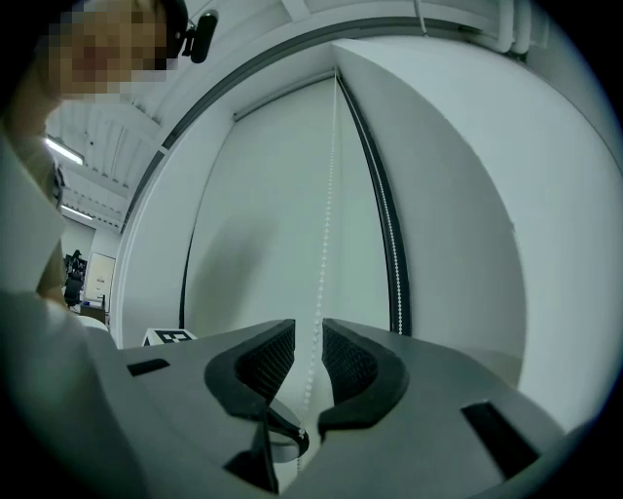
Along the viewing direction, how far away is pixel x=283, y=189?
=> 438mm, roughly.
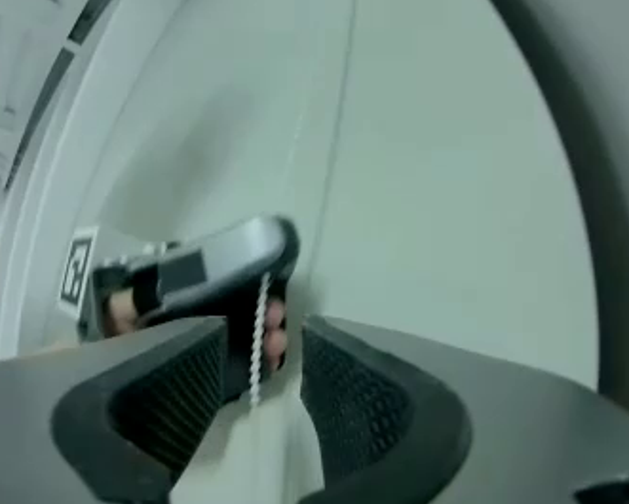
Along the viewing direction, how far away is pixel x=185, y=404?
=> 92mm, roughly.
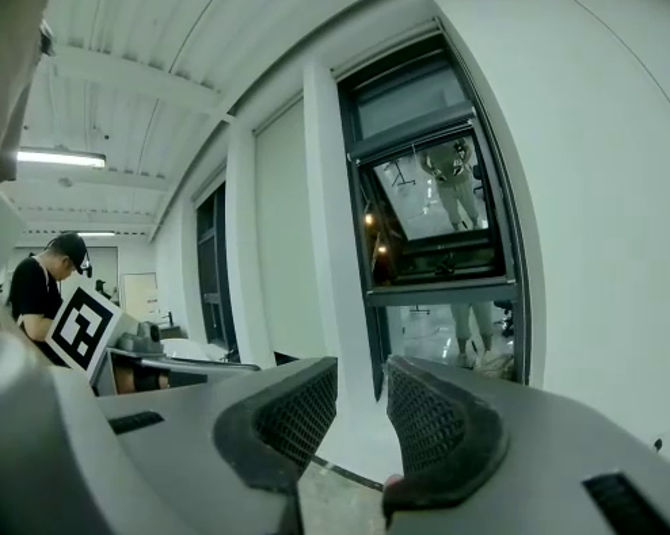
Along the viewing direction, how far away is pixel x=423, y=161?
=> 1230mm, roughly.
